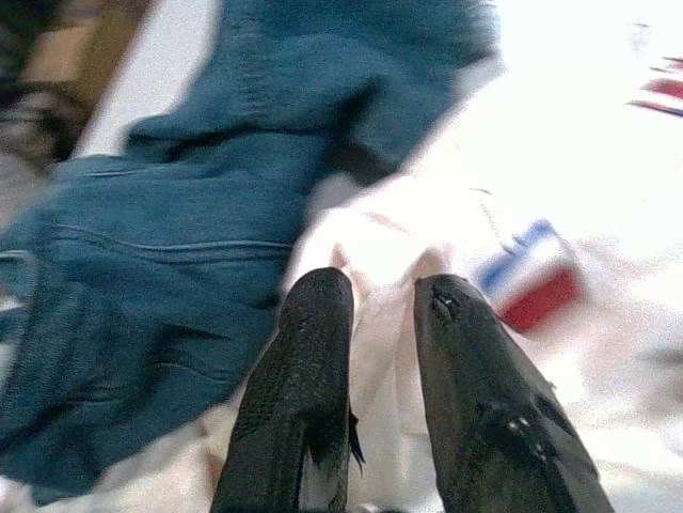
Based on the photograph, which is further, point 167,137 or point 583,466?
point 167,137

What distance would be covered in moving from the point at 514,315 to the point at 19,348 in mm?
164

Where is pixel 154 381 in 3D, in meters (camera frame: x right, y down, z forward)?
(-0.082, 0.053, 0.183)

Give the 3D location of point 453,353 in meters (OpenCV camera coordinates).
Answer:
(0.017, 0.016, 0.071)

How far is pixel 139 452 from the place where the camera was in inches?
7.74

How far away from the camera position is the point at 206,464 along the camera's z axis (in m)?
0.196

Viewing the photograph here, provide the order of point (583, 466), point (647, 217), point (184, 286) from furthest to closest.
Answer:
point (184, 286), point (647, 217), point (583, 466)

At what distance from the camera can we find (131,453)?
195mm

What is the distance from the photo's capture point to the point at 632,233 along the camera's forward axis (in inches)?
5.48

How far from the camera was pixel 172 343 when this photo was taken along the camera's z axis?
0.182 meters

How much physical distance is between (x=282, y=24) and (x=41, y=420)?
0.193m

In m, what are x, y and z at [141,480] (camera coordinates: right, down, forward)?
(-0.090, 0.098, 0.189)

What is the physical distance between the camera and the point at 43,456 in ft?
0.564

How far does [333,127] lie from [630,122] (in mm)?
127

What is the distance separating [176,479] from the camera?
0.621 ft

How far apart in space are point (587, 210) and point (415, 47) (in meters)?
0.134

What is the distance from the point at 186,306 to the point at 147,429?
6.0 cm

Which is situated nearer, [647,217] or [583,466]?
[583,466]

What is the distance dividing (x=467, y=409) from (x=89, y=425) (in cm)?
17.1

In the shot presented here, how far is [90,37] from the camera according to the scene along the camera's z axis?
36.76 inches

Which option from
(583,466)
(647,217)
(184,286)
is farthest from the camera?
(184,286)

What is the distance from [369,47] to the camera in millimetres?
212

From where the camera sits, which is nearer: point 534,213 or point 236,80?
point 534,213
